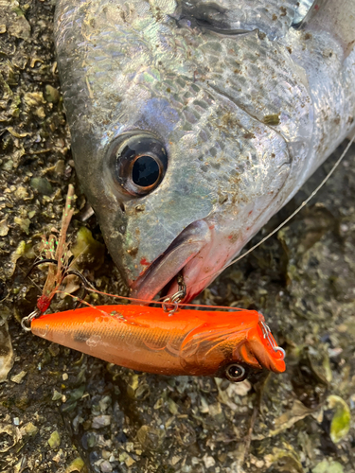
how far away is the popper lure seen at x=158, y=331 from the camera in this shot
Give it in metres.

0.118 m

Camera distance of the spot at pixel x=34, y=127 (metres)?

0.142 m

The spot at pixel x=34, y=127 to the popper lure seen at x=158, y=331, how far (metres)?

0.076 m

The spot at pixel x=206, y=166 is how far from the camera (metres)?

0.122 m

